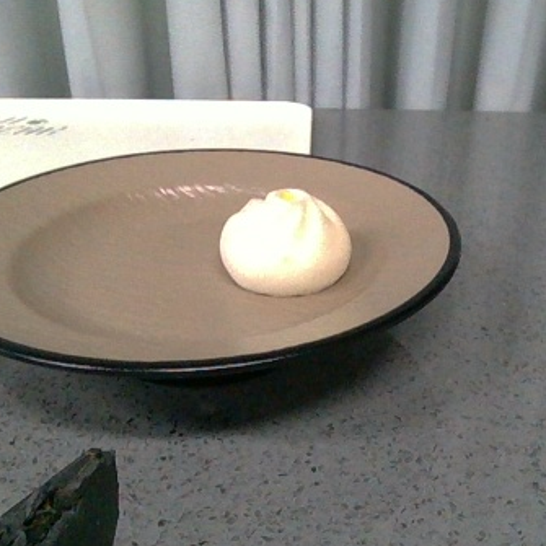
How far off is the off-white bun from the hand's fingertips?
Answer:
177 millimetres
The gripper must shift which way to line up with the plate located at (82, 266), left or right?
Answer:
Left
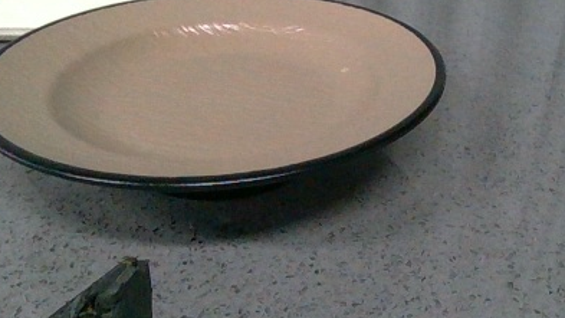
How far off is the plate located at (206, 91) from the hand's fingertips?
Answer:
237 millimetres
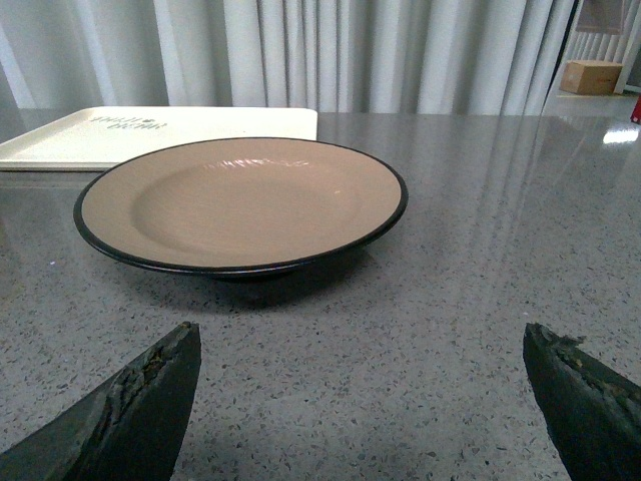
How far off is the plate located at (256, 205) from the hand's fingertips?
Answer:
233 millimetres
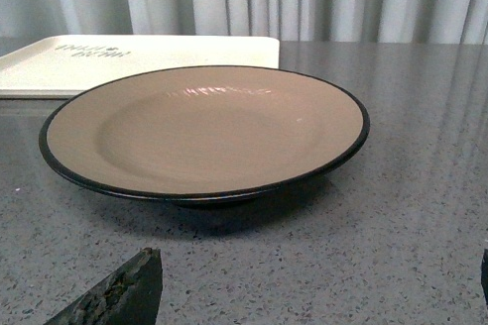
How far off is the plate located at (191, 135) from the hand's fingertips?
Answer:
234 millimetres
